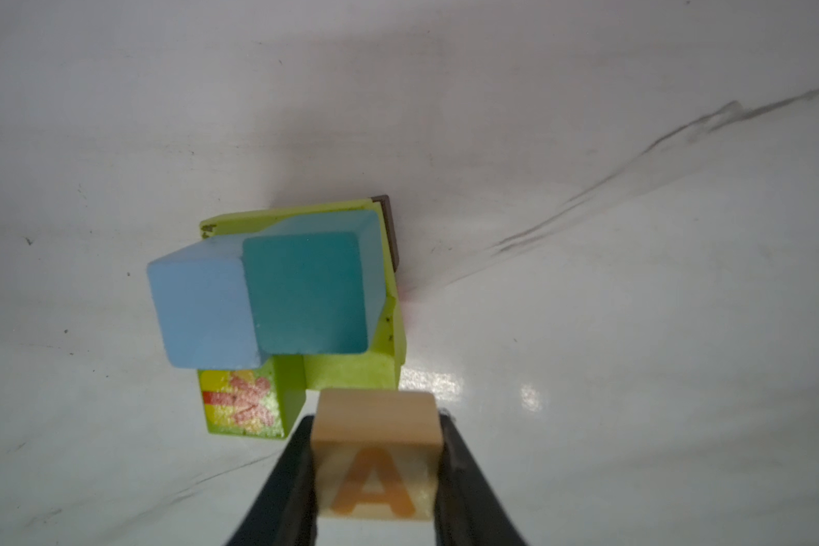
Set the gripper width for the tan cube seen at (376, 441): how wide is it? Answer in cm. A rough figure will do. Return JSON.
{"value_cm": 3}
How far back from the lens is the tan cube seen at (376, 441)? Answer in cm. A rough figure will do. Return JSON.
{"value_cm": 8}
